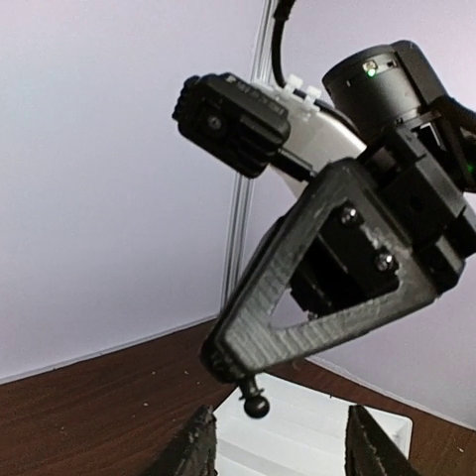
Question: Distance from the jaw tips to the white tray near <297, 440> along the approach axis in mm?
Answer: 211 mm

Question: On which side, left or right, of the fingers is the white tray near <297, 440>?
Answer: right

Question: For the gripper to line up with the white tray near <297, 440>, what vertical move in the gripper's frame is needed in mm?
Answer: 338 mm down

